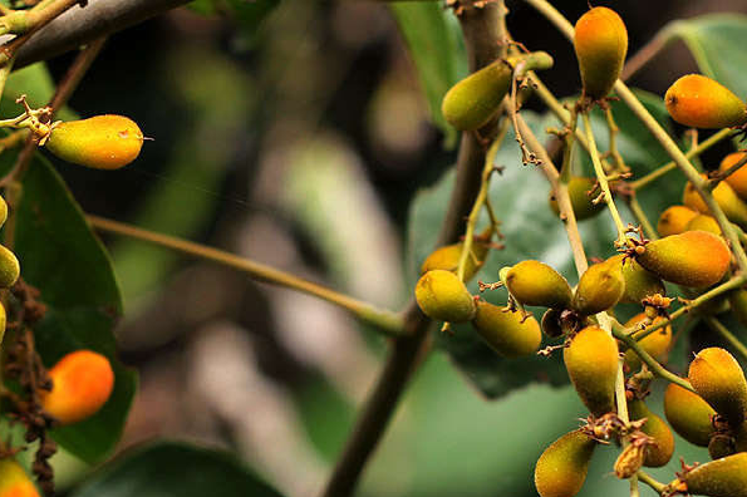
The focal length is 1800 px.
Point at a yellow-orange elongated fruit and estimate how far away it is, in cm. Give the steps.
Position in the image: (97, 141)
Endpoints: (45, 141), (143, 141)
Apparent size = 143 - 45 = 98 px
Actual size: about 1.6 cm
Depth = focal length * actual size / apparent size = 1800 * 1.6 / 98 = 29.4 cm
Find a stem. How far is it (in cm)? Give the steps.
Position in the image: (260, 274)
Endpoints: (88, 216), (402, 321)
Apparent size = sqrt((402 - 88)^2 + (321 - 216)^2) = 331 px
Actual size: about 7.1 cm
Depth = focal length * actual size / apparent size = 1800 * 7.1 / 331 = 38.6 cm
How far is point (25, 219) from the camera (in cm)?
36.4
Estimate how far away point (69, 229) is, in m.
0.36
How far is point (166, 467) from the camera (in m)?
0.43
